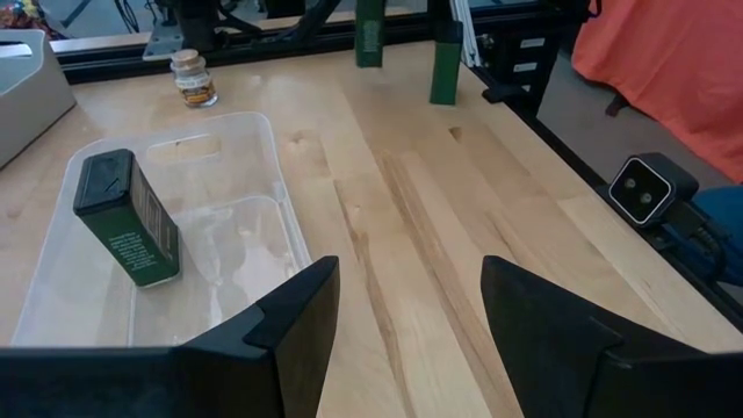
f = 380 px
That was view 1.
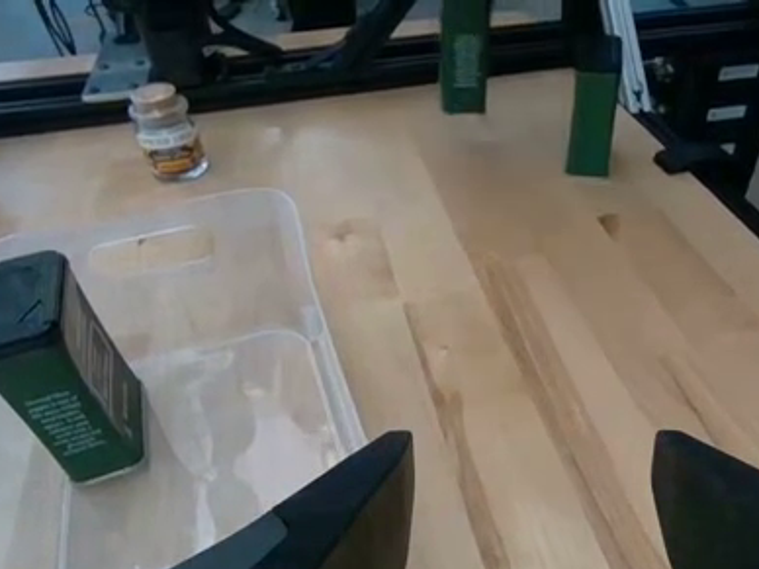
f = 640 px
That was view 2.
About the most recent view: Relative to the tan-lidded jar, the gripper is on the right.
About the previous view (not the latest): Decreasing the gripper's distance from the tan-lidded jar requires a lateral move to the left.
